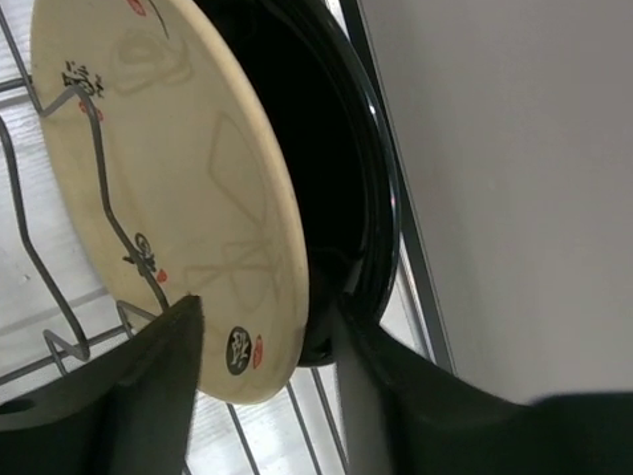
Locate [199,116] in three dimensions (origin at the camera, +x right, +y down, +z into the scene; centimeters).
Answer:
(-3.2, -3.3, 14.2)

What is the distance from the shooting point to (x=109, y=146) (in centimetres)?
18.7

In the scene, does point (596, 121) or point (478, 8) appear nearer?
point (596, 121)

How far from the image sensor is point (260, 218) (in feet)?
0.454

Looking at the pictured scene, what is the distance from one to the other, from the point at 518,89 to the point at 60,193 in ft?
0.703

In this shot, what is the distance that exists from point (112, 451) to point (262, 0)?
0.369 ft

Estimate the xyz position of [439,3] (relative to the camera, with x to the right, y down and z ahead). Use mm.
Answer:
(62, -118, 267)

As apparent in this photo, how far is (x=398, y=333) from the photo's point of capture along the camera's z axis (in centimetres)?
32.0

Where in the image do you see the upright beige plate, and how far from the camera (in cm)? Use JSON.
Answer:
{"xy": [177, 141], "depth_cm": 15.6}

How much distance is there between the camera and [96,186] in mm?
206

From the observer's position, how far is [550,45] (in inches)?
8.77

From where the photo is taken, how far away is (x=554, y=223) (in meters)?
0.259

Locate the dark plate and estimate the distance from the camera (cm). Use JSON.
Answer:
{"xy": [323, 153], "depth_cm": 13.8}

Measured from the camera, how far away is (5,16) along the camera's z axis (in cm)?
21.0

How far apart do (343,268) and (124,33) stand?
0.096 metres

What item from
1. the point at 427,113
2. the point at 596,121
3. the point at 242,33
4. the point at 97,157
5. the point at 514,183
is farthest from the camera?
the point at 427,113

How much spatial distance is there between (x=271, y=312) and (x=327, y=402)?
16.9 cm

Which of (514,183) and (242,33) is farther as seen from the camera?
(514,183)

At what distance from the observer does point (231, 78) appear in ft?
0.370
